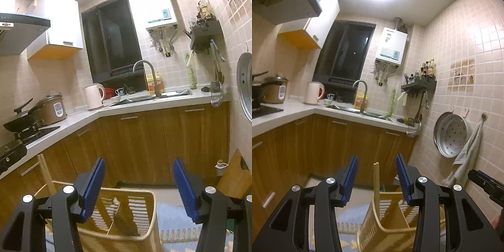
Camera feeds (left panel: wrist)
From the lens, the spoon at (220, 76) is about 762 millimetres away.
Along the camera's viewing axis, the cutting board at (236, 175) is 650 millimetres out.
The camera sees the point at (229, 86) at a depth of 776 millimetres.
Relative to the camera, the chopsticks at (46, 173) sits at a depth of 223 millimetres.
